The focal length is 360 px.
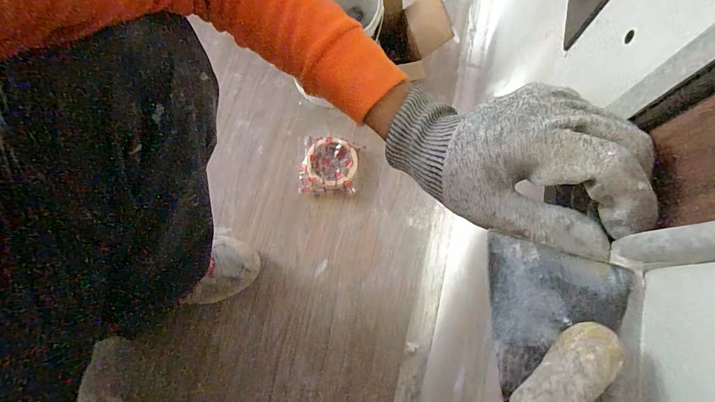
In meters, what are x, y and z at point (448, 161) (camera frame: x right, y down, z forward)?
(0.058, -0.025, 0.227)

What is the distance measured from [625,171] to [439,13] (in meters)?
0.68

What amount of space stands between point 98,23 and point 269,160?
1.491ft

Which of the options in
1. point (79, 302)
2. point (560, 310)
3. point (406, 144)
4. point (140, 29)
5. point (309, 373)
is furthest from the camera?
point (309, 373)

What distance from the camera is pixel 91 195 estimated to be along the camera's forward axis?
415 mm

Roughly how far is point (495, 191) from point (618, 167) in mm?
63

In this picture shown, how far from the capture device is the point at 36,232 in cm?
41.2

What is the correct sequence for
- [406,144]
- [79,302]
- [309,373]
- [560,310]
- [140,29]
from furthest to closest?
[309,373] > [79,302] > [140,29] > [406,144] > [560,310]

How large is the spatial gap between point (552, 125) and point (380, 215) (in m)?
0.53

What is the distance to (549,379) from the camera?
138 millimetres

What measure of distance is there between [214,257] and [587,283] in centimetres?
57.3

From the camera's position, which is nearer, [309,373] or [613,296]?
[613,296]

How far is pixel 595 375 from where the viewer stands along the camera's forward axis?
0.440ft

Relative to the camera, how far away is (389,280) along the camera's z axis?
2.182 feet

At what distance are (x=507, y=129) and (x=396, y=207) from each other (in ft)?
1.72

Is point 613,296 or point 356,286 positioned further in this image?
point 356,286

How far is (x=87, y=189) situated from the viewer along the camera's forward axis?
1.339 ft

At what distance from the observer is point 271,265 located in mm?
673

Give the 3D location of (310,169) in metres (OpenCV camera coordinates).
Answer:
(-0.090, -0.061, 0.690)

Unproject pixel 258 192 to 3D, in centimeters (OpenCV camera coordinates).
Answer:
(-19.9, -1.6, 71.8)

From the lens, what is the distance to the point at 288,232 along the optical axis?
0.70m

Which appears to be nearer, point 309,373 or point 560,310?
point 560,310

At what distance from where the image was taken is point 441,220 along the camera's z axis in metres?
0.70
